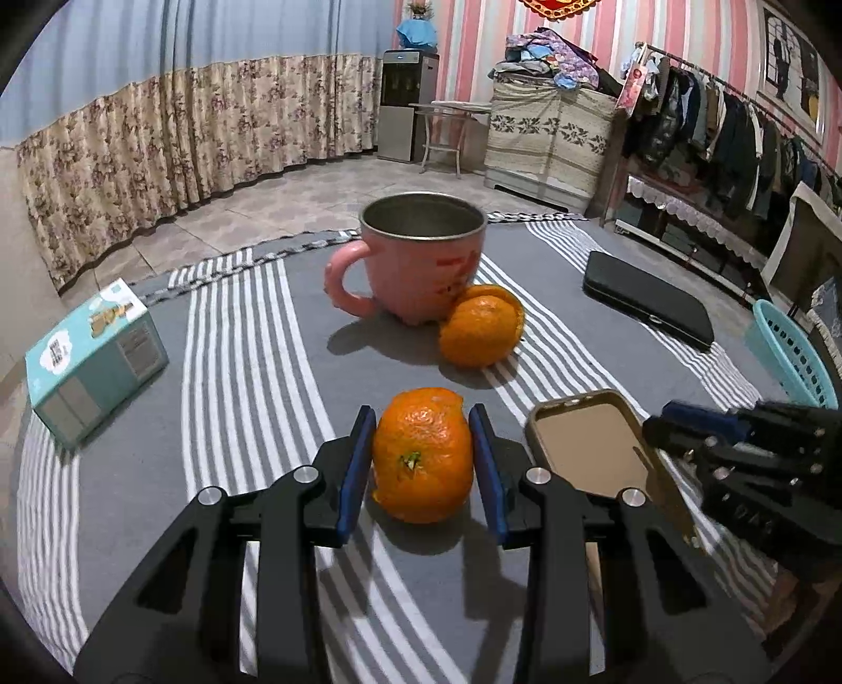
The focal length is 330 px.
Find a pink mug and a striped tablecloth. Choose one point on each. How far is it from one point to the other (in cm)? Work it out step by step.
Pink mug: at (416, 258), depth ≈ 17.2 cm
Striped tablecloth: at (252, 369), depth ≈ 17.9 cm
Offset across the image ≈ 11.7 cm
Depth offset = 17.9 − 17.2 = 0.7 cm
Total distance = √(offset across the image² + depth offset²) = √(11.7² + 0.7²) = 11.7 cm
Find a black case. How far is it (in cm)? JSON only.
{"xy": [647, 299], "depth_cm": 24.9}
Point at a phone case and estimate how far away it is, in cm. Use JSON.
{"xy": [594, 447], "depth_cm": 15.3}
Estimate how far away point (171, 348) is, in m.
0.18
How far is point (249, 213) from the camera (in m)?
1.55
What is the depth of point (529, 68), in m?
1.41
